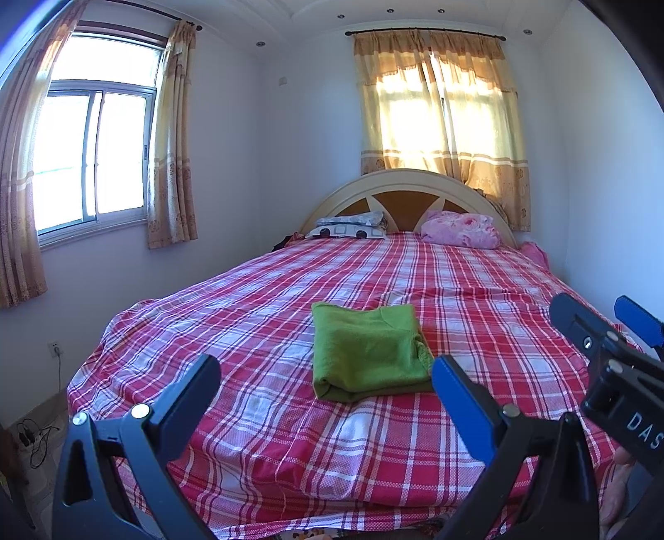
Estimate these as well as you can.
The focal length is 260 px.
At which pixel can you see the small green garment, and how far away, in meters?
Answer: [370, 353], 0.36 m
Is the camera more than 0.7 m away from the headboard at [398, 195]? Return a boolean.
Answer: True
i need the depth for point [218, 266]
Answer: 1.80 m.
